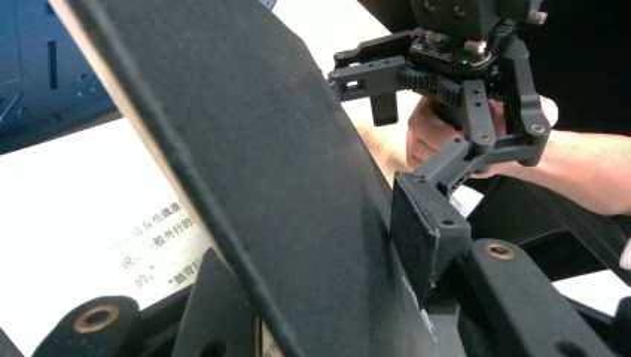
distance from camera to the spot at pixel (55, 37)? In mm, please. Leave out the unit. 117
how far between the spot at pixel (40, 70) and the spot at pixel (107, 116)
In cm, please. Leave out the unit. 4.3
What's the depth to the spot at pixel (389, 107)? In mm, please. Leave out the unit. 223
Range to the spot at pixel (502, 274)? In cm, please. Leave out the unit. 6.1
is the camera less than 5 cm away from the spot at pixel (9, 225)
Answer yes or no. no
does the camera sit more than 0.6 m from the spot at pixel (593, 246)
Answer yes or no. no
